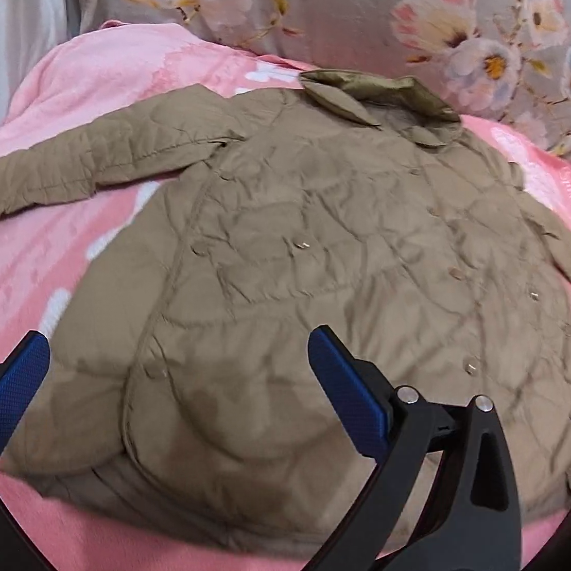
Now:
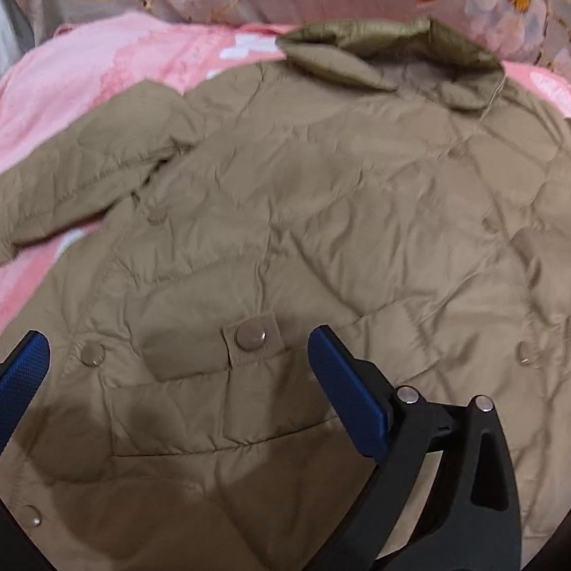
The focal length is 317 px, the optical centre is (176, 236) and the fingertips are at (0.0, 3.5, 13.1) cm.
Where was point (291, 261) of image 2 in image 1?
[318, 207]
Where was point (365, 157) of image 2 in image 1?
[355, 163]
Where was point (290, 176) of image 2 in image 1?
[311, 166]
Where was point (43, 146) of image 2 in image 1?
[108, 117]
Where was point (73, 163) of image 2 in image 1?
[150, 133]
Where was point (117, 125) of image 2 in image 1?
[185, 112]
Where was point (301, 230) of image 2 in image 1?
[322, 192]
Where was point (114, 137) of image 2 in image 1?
[185, 120]
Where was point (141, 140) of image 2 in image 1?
[207, 126]
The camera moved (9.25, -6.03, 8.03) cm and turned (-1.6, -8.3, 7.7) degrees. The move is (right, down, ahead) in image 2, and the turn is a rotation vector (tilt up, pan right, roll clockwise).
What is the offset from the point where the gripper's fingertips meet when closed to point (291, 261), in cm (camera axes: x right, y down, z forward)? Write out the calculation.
Match in image 1: (318, 207)
Lens distortion: too large to triangulate
Depth ~ 14.3 cm
Right of the camera ~ 5.4 cm
Down from the camera ~ 1.2 cm
From the fingertips = (right, down, depth) - fingertips = (5.4, 1.2, 14.3) - (0.0, 3.5, 13.1) = (5.4, -2.3, 1.2) cm
Between the fingers? no
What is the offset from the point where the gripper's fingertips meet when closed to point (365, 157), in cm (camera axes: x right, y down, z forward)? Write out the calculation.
Match in image 1: (355, 163)
Lens distortion: too large to triangulate
Depth ~ 17.5 cm
Right of the camera ~ 12.3 cm
Down from the camera ~ -5.1 cm
From the fingertips = (right, down, depth) - fingertips = (12.3, -5.1, 17.5) - (0.0, 3.5, 13.1) = (12.3, -8.6, 4.4) cm
Between the fingers? no
